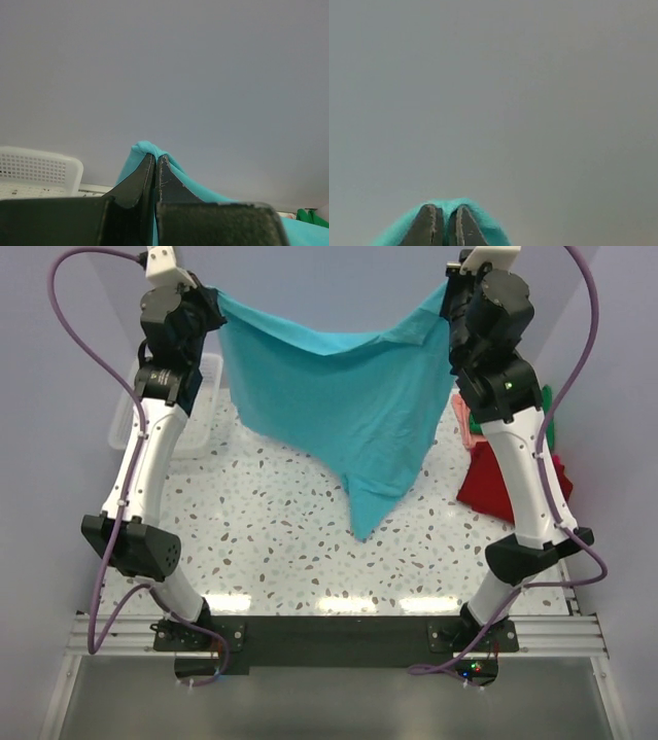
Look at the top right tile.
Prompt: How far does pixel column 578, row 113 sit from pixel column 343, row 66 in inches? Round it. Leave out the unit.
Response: 11

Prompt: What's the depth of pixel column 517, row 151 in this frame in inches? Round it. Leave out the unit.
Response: 23

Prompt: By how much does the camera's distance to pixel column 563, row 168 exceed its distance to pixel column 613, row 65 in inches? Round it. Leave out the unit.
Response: 3

